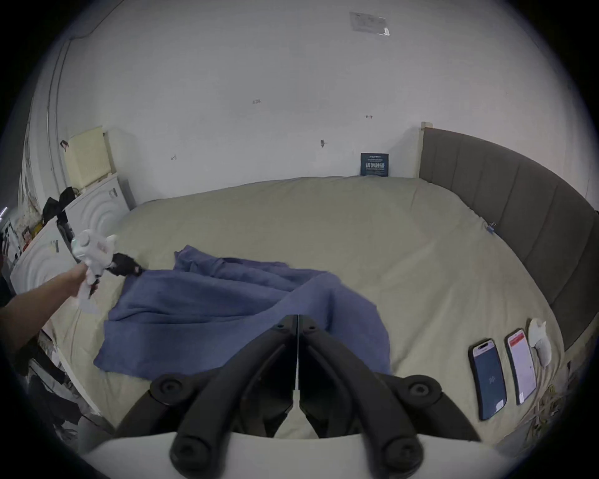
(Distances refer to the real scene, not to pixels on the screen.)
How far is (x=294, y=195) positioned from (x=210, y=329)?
24.02 inches

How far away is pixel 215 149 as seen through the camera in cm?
90.9

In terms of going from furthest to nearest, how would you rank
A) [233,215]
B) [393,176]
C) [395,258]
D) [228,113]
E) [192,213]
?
1. [393,176]
2. [228,113]
3. [192,213]
4. [233,215]
5. [395,258]

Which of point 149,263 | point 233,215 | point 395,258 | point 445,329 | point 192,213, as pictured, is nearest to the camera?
point 445,329

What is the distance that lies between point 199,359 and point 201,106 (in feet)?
3.916

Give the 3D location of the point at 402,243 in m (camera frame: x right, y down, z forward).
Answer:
(0.258, 0.008, 0.398)

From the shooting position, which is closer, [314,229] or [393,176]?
[314,229]

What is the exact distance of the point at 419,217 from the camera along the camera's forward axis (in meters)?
0.478

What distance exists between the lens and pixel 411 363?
188 mm

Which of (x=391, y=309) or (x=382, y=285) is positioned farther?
(x=382, y=285)

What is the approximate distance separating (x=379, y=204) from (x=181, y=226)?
764mm

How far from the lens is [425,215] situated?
479 millimetres

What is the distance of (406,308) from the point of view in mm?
264

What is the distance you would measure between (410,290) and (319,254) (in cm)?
21.3

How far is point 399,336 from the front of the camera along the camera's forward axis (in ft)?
0.750

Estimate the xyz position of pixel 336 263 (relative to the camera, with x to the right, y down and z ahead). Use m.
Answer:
(0.080, 0.050, 0.378)

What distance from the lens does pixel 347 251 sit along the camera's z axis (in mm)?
402

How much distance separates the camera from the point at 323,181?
0.859 m

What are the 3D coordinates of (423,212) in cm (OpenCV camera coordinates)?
(41.4, -9.1, 49.7)

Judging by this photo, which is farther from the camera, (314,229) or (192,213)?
(192,213)

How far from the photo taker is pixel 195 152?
91.2 centimetres

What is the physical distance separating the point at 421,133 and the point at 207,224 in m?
1.195

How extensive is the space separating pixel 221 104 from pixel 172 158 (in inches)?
19.82
